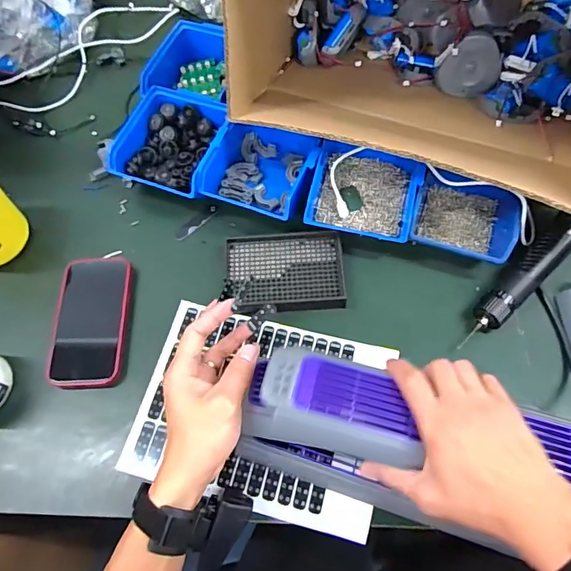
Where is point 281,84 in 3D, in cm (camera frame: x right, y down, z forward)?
(-0.4, -25.8, 59.9)

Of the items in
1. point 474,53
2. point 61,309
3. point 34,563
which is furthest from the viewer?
point 34,563

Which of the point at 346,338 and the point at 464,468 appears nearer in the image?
the point at 464,468

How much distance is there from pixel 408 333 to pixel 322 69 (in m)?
0.377

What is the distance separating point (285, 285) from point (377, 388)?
0.570 ft

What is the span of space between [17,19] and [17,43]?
0.032m

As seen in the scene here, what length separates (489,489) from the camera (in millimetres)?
327

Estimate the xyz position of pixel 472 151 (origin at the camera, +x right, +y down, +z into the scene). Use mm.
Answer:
(221, -158, 547)

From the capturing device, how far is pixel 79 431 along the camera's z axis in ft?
1.565

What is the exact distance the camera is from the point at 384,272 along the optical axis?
1.764 feet

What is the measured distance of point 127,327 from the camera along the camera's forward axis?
1.735 feet

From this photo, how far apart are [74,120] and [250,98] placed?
286 mm

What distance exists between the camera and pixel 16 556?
0.752 m

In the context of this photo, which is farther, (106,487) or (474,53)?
(474,53)

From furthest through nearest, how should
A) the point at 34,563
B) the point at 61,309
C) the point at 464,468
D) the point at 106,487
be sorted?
the point at 34,563 > the point at 61,309 > the point at 106,487 > the point at 464,468

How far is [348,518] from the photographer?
42.8 centimetres

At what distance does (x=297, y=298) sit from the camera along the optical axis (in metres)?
0.517

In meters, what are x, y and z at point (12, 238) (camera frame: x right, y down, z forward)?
(-0.327, -0.056, 0.558)

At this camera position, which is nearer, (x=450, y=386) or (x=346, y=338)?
(x=450, y=386)

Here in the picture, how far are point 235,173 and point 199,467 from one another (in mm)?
358

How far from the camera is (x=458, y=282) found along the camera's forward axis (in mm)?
528

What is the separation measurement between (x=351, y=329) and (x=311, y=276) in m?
0.075

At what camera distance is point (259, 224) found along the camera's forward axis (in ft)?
1.894
